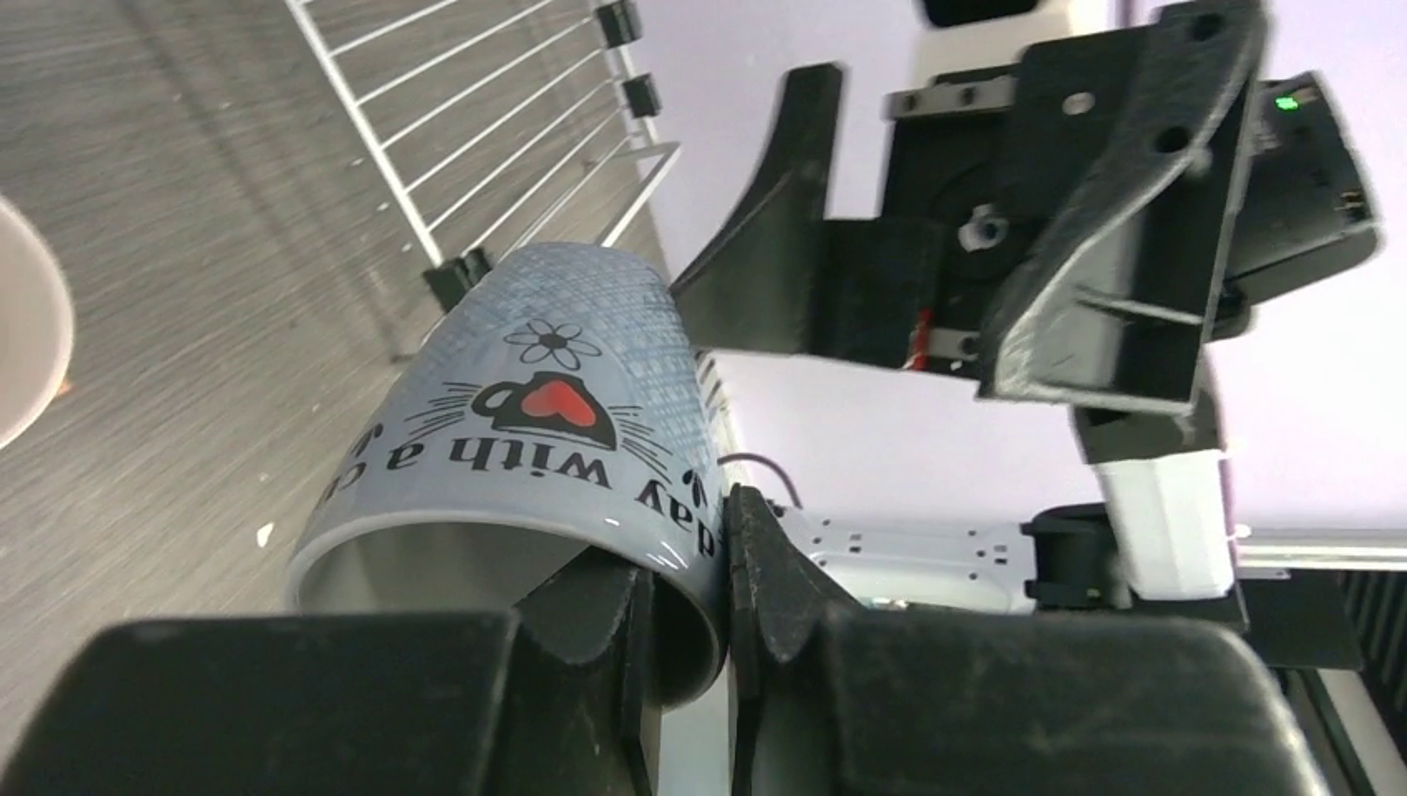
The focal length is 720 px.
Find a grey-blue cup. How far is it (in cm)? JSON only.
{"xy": [530, 455], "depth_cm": 9.5}
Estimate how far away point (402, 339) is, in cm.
42.8
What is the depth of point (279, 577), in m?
0.345
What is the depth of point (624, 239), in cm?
69.5
